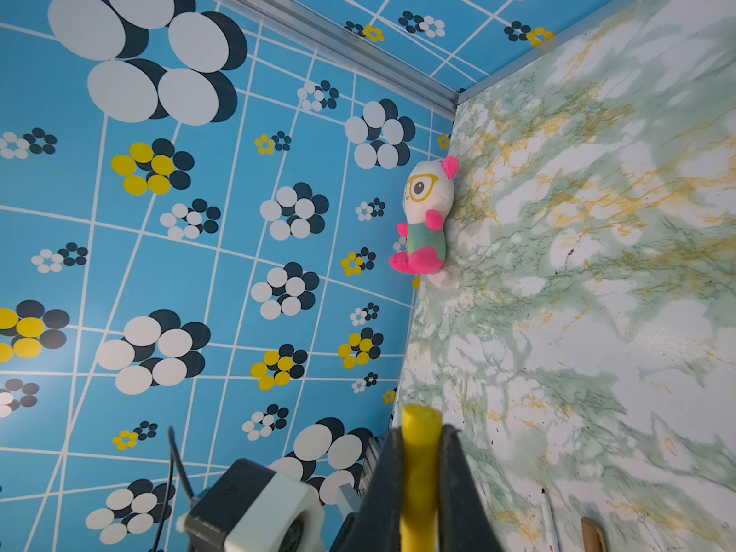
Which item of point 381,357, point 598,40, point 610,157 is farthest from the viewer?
point 381,357

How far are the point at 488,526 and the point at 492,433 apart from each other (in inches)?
14.71

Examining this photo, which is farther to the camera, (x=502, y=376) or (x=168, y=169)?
(x=168, y=169)

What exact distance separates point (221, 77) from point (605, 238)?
1.966ft

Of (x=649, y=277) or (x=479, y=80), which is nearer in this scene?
(x=649, y=277)

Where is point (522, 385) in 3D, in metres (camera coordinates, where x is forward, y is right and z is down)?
(0.343, 0.184, 0.121)

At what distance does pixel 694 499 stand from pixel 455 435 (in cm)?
25.5

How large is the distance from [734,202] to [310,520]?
0.33 meters

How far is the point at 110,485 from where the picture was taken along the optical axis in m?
0.59

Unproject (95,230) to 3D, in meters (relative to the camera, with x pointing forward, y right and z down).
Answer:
(0.522, -0.395, -0.065)

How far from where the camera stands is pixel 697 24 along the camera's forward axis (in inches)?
8.63

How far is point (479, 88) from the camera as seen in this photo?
541mm

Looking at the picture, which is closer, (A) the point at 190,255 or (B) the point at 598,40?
(B) the point at 598,40

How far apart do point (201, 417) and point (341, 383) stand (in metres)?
0.25

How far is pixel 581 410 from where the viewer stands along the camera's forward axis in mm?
273

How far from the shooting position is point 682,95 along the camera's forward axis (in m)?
0.22

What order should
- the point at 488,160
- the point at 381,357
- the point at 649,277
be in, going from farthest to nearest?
the point at 381,357 → the point at 488,160 → the point at 649,277

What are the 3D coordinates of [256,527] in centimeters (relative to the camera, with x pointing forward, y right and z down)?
(13.3, -4.3, 9.4)

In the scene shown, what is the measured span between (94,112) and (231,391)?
1.505 ft

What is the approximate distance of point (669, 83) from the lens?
0.23 meters

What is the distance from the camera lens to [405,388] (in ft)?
2.00

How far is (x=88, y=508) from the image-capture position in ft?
1.93

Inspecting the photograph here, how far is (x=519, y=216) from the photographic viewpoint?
38.5 cm
